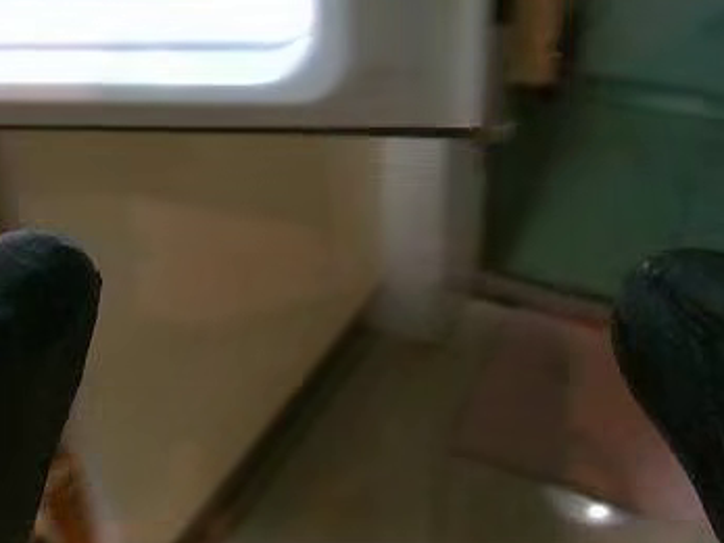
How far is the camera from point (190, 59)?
24.1 cm

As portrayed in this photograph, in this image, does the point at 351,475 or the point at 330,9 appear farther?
the point at 351,475

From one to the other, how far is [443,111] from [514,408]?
0.798 meters

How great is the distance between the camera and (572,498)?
3.074 feet

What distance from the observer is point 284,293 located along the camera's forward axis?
824 millimetres

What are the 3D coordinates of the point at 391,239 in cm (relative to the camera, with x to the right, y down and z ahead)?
(3.2, -3.9, 98.2)

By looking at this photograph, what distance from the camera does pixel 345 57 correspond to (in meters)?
0.229

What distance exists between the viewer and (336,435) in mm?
989

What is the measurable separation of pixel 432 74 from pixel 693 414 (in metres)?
0.174

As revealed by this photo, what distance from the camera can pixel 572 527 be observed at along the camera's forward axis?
0.918 metres

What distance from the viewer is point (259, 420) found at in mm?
869

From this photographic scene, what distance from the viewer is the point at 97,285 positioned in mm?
106

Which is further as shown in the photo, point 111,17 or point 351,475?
point 351,475

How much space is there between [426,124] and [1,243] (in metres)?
0.183

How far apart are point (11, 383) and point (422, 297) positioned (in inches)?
39.17

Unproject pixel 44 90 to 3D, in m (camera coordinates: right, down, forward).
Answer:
(-0.098, -0.056, 0.253)

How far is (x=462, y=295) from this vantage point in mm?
1081

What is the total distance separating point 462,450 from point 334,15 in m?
0.804

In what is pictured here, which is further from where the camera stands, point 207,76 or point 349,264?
point 349,264

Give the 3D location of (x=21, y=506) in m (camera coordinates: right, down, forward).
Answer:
(-0.033, 0.022, 0.081)
